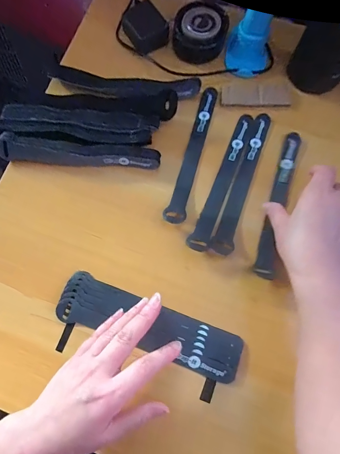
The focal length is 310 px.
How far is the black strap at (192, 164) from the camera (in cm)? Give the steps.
Endpoints: (215, 89), (171, 223)
Actual size ≈ 17.3 cm
Apparent size = √((215 − 171)² + (223 − 89)²) = 141 px
Depth = focal length × actual size / apparent size = 310 × 17.3 / 141 = 38.0 cm
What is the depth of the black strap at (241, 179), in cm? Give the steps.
Endpoints: (265, 114), (219, 254)
Actual size ≈ 17.7 cm
Apparent size = √((265 − 219)² + (254 − 114)²) = 147 px
Depth = focal length × actual size / apparent size = 310 × 17.7 / 147 = 37.3 cm
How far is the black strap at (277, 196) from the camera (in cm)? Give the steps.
Endpoints: (292, 132), (262, 277)
Actual size ≈ 17.7 cm
Apparent size = √((292 − 262)² + (277 − 132)²) = 148 px
Depth = focal length × actual size / apparent size = 310 × 17.7 / 148 = 37.1 cm
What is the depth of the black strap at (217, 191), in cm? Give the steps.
Endpoints: (251, 117), (194, 250)
Actual size ≈ 17.2 cm
Apparent size = √((251 − 194)² + (250 − 117)²) = 145 px
Depth = focal length × actual size / apparent size = 310 × 17.2 / 145 = 36.8 cm
